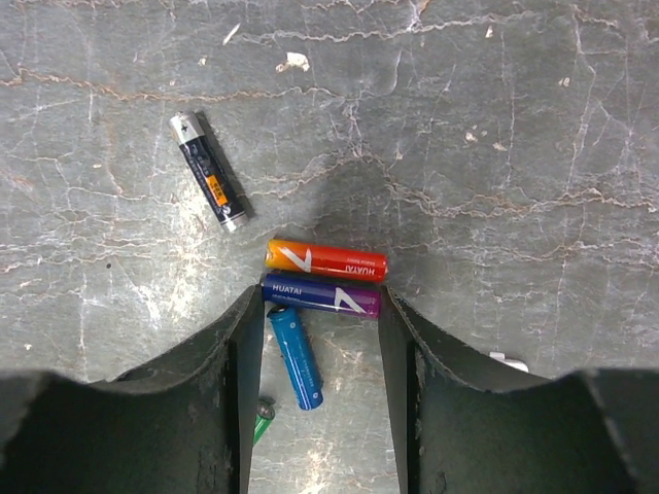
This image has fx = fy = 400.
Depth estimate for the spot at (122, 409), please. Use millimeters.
Depth: 44 mm.
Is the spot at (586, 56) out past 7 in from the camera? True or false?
false
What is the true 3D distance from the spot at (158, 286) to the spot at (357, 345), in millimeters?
81 mm
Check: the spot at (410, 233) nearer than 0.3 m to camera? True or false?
true
